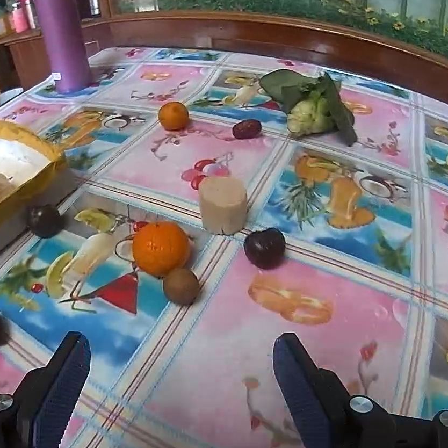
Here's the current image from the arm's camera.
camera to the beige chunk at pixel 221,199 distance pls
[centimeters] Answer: 21.2
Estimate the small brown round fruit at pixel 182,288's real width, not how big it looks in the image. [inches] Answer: 0.9
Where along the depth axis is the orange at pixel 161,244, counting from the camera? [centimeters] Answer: 19.2
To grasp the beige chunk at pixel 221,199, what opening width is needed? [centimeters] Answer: 3.1
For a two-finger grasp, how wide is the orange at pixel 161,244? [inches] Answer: 1.4
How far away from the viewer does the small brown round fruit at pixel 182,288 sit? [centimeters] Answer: 18.5
